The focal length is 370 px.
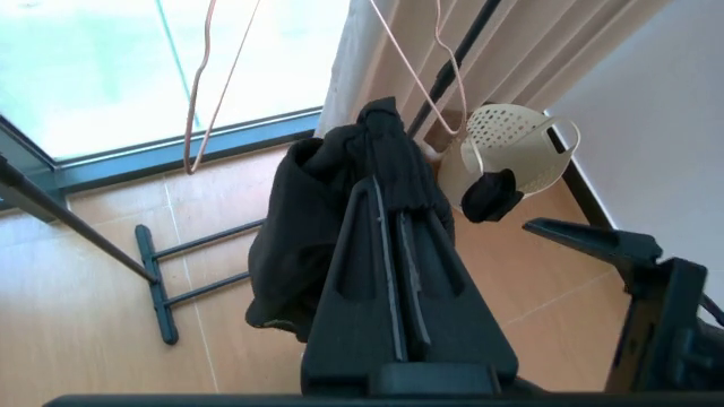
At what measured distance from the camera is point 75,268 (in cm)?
115.5

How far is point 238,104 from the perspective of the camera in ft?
4.391

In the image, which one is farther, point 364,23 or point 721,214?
point 721,214

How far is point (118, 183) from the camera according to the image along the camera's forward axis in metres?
1.286

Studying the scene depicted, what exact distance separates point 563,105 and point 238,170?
4.731ft

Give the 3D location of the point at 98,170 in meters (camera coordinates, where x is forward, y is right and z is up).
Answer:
(1.242, -0.881, 0.113)

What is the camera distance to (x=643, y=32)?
130.8 centimetres

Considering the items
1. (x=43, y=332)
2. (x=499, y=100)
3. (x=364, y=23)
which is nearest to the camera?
(x=364, y=23)

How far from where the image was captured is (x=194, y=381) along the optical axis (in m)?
1.113

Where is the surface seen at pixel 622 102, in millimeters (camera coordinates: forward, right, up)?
(1436, 1038, 398)

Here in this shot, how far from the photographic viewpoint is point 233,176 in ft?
4.570

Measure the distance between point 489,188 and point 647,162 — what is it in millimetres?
713

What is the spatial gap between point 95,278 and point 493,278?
4.643 feet

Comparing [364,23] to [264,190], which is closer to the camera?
[364,23]

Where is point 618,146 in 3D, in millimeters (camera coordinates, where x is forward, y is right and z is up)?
(1506, 1068, 235)

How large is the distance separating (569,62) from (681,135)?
1.532 feet

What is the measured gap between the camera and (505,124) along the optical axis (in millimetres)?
1531

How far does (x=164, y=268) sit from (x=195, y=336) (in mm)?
245

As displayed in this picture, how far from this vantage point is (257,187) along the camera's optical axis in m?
1.399

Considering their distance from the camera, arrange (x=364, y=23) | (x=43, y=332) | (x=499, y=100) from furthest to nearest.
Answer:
(x=499, y=100) > (x=43, y=332) > (x=364, y=23)

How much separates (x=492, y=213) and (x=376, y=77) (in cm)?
63.6

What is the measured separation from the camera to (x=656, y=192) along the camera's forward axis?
1.433 m
